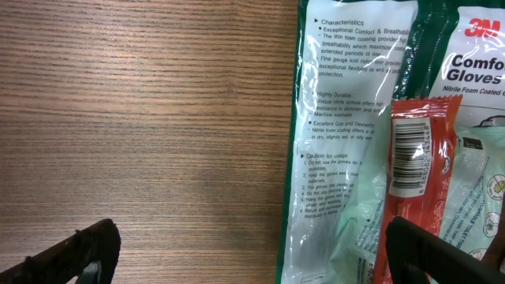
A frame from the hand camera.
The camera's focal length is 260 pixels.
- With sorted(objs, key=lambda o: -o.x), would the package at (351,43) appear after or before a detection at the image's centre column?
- Before.
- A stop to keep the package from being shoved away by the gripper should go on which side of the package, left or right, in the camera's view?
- Right.
